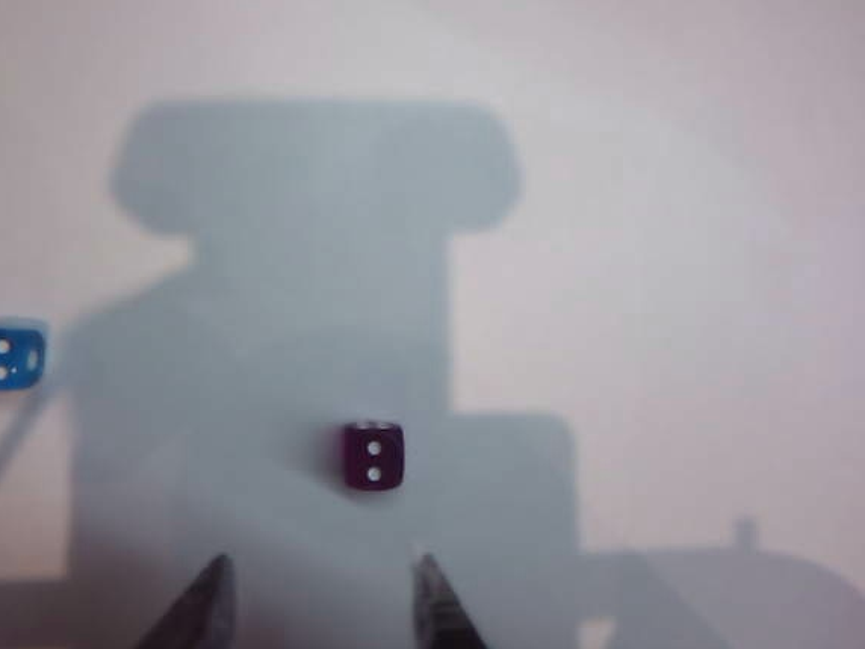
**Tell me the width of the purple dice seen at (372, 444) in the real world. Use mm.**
11

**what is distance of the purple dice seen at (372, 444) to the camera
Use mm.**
132

